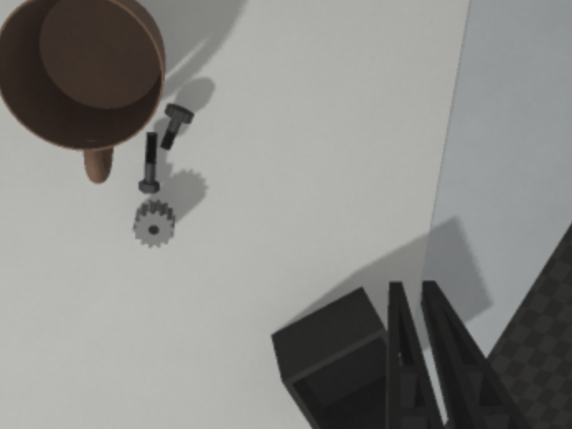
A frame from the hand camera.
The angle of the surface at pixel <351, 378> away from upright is 90°.
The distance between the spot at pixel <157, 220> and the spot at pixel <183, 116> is 7 cm.
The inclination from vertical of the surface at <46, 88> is 3°.
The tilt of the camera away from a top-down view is 24°.
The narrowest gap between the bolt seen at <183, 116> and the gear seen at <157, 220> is 4 cm.
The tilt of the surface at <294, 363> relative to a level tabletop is 89°.
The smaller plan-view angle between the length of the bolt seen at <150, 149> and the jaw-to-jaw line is 81°.
